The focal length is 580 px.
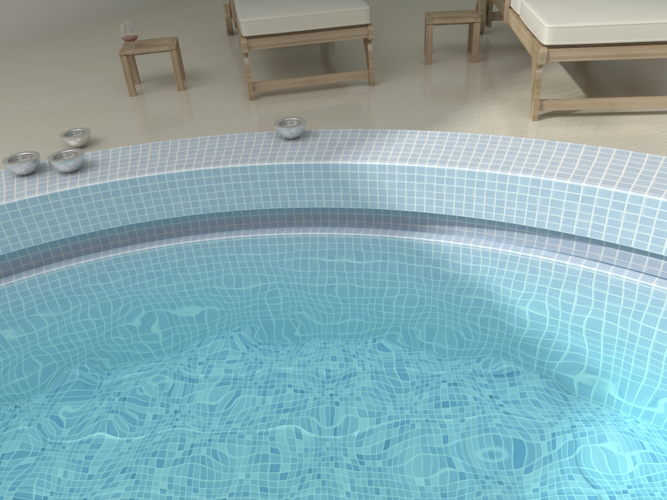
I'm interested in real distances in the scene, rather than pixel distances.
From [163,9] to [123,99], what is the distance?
116 inches

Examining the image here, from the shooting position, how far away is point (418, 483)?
143 centimetres

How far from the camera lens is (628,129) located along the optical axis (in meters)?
2.56

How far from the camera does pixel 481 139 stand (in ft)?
7.75

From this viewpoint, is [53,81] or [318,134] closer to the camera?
[318,134]

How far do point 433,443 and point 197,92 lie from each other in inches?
103

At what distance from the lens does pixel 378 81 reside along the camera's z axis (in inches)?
133

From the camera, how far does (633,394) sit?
1629 millimetres

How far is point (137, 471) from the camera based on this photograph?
1517mm

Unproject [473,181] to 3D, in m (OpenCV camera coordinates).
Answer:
(0.52, -0.26, 2.16)

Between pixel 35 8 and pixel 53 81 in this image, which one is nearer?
pixel 53 81

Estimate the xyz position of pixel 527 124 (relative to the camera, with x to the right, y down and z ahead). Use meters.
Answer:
(0.90, -0.59, 2.69)

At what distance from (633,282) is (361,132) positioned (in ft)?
4.01

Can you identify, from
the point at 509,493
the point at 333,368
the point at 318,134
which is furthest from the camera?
the point at 318,134

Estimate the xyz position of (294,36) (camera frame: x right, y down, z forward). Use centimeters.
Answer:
(-21, -115, 309)

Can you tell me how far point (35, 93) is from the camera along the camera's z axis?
361cm

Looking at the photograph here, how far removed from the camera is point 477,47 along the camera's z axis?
3.52m

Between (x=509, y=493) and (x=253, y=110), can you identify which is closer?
(x=509, y=493)

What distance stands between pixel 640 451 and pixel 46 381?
1724 mm

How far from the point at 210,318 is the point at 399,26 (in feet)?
11.0

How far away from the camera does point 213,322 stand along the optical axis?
201 centimetres

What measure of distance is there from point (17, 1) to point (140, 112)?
269 cm

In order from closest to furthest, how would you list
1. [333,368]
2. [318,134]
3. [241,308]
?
[333,368] < [241,308] < [318,134]
